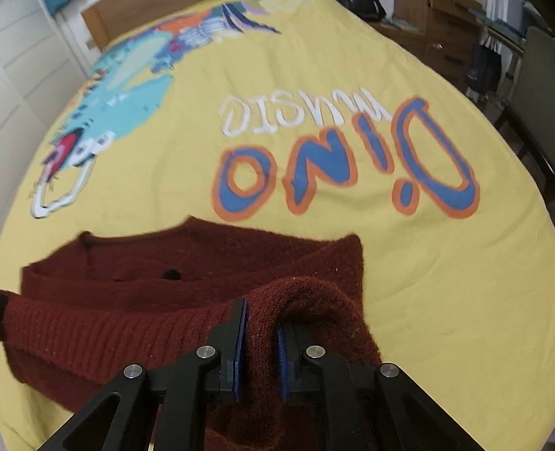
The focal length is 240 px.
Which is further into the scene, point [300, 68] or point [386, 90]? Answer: point [300, 68]
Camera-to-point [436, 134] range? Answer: 29.5 centimeters
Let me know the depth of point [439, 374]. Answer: 15.3 centimeters
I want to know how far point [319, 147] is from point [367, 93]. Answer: 19.2 centimeters
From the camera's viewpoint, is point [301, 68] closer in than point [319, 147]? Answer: no
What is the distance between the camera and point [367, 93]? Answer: 36.2 centimeters
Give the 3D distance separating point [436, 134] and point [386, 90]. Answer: 13.7 centimeters
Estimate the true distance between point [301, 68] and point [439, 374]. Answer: 54.9 centimeters
